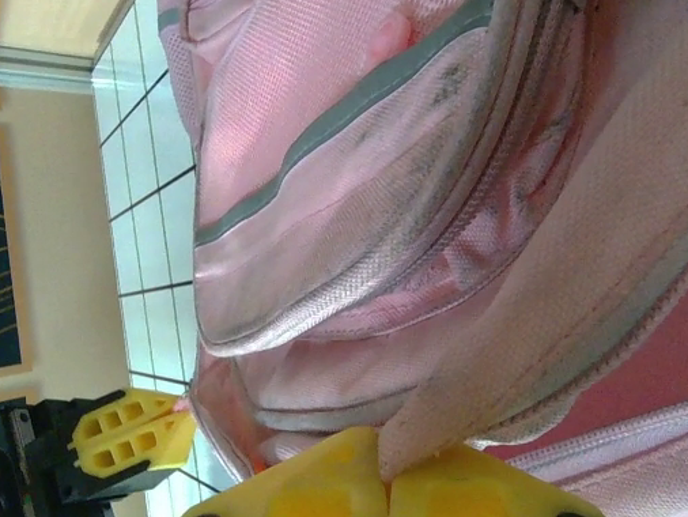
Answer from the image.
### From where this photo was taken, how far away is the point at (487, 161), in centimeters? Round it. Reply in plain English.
Measured from the camera, the point at (487, 161) is 15 cm away.

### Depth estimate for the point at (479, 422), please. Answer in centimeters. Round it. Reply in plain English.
Relative to the camera, the point at (479, 422) sits at a depth of 8 cm.

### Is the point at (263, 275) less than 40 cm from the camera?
Yep.

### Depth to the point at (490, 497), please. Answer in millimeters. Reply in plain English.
The point at (490, 497) appears at a camera distance of 69 mm.

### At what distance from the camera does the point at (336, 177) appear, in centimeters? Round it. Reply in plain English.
The camera is separated from the point at (336, 177) by 19 cm.

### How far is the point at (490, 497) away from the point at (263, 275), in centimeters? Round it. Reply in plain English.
The distance from the point at (490, 497) to the point at (263, 275) is 16 cm.

